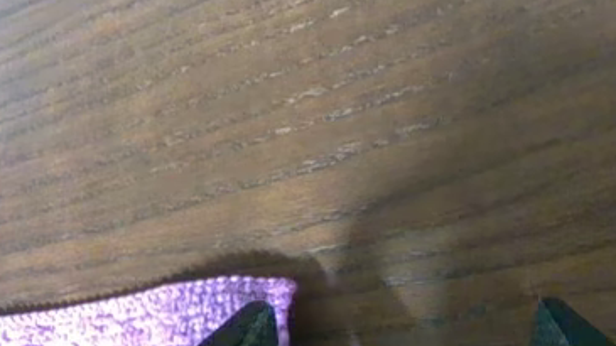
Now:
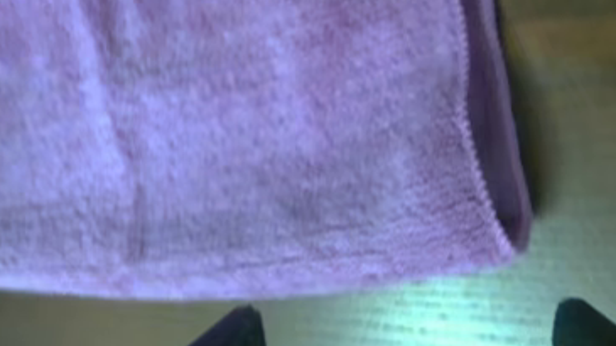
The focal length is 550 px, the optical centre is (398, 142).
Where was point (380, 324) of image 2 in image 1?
out of view
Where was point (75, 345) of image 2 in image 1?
out of view
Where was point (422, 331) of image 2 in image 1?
out of view
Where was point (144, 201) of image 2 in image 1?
out of view
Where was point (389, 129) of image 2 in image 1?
out of view
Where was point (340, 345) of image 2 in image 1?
out of view
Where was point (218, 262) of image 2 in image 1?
out of view
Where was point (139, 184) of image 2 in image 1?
out of view
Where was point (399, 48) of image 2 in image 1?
out of view
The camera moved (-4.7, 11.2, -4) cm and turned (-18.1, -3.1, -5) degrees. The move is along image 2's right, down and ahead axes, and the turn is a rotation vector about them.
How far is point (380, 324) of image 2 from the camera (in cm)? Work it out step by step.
Match in image 1: out of view, so can't triangulate
Depth by eye ≈ 19.9 cm
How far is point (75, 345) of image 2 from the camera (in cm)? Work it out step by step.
Match in image 1: out of view, so can't triangulate
Depth by eye ≈ 26.9 cm
